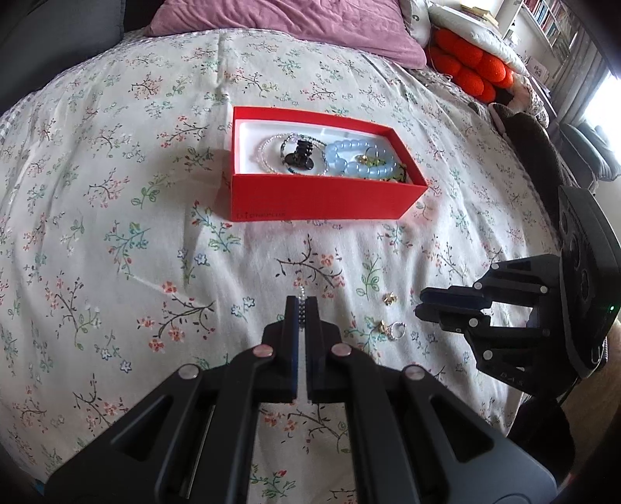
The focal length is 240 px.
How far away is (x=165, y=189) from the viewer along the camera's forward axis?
0.186 metres

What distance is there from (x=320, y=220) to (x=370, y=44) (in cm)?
63.2

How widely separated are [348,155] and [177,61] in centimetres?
32.1

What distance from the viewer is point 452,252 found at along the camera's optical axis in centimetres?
24.1

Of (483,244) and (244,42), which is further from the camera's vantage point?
(244,42)

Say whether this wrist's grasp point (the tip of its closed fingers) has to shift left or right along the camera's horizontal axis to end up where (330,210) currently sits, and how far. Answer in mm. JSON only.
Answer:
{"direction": "right", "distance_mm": 27}

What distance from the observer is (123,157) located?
0.636 feet

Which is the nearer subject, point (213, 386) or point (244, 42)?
point (213, 386)

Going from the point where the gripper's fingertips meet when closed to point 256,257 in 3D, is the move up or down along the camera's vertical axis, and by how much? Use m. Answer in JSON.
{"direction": "up", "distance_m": 0.025}

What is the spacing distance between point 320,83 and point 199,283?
346mm

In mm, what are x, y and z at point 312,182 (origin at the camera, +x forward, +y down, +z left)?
(170, -45, -9)

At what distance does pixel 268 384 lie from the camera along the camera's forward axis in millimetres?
67

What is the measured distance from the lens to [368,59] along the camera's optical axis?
407mm

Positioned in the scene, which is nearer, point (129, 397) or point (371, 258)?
point (129, 397)

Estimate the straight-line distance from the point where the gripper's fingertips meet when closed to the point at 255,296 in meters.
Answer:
0.053

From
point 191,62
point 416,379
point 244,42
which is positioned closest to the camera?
point 416,379

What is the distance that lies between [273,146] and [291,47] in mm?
311

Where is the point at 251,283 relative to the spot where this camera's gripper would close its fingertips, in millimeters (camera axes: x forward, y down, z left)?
(44, -5, 37)

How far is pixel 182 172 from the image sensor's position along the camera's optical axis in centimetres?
19.8

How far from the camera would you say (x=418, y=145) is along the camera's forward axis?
32.9 cm

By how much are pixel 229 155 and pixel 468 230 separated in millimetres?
312

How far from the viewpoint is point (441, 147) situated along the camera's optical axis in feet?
1.142

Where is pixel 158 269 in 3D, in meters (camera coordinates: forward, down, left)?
(0.157, 0.019, 0.106)

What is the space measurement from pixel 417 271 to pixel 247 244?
6.45 inches

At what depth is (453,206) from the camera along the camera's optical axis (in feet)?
0.909

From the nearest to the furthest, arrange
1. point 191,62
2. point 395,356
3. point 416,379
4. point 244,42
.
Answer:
point 416,379 < point 395,356 < point 191,62 < point 244,42

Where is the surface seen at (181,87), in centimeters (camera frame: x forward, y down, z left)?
(25.8, -22.5, 17.0)
